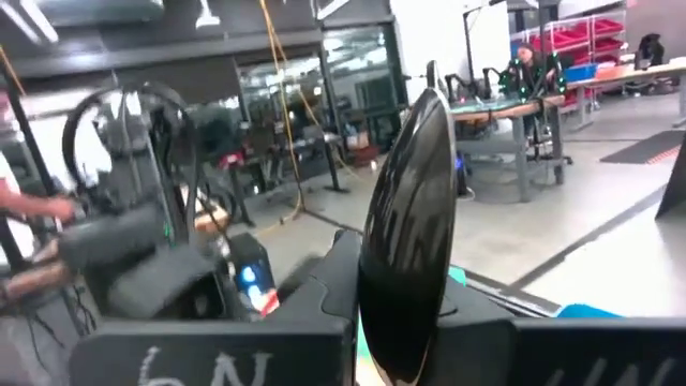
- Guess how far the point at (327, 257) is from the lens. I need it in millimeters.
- About 85 millimeters.
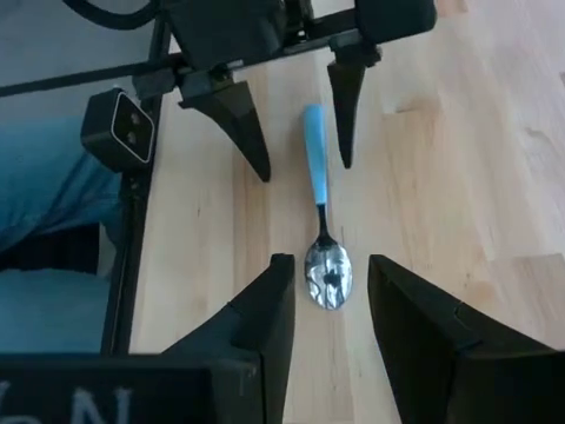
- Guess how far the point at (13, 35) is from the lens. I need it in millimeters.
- About 2053 millimeters.
